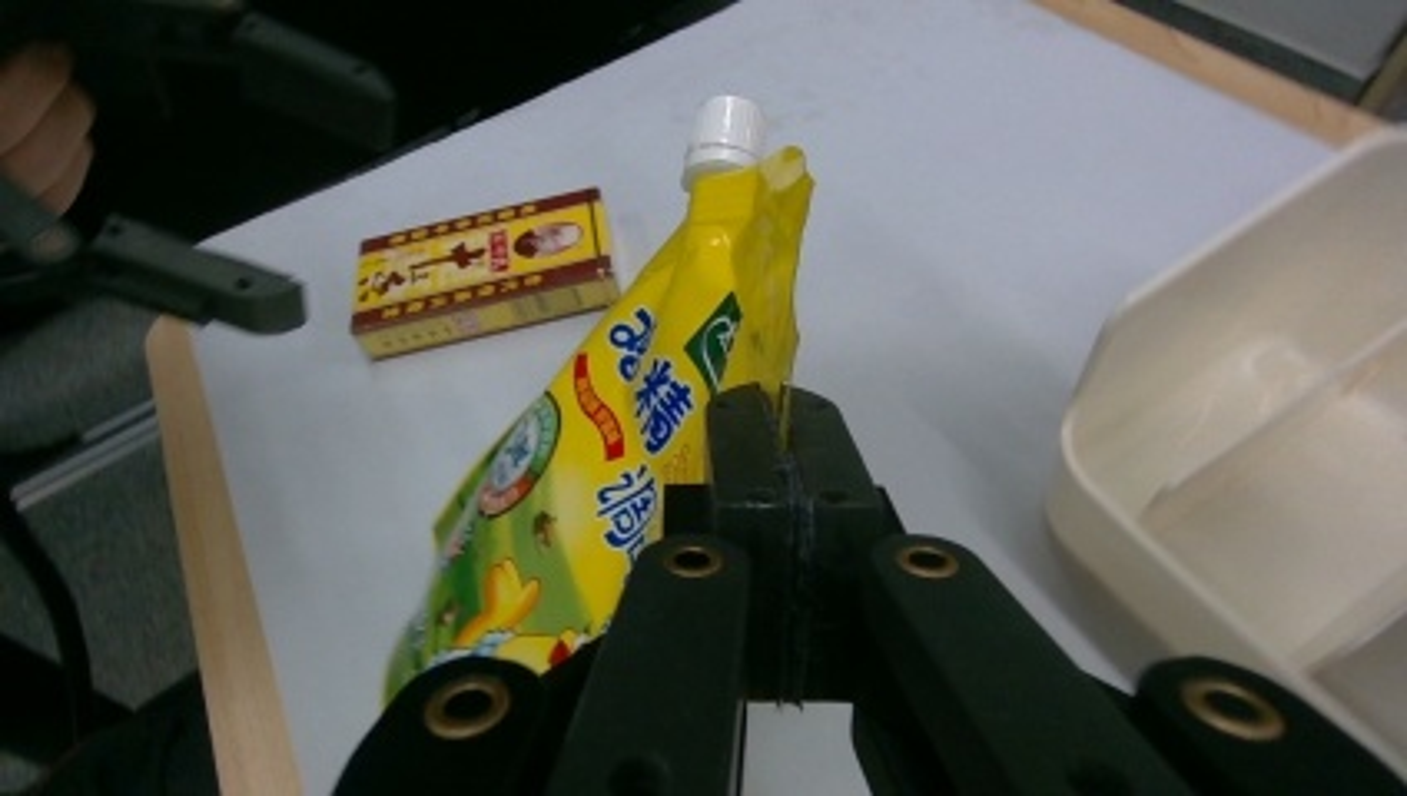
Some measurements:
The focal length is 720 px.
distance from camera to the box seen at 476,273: 32.6 centimetres
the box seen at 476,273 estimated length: 11.9 centimetres
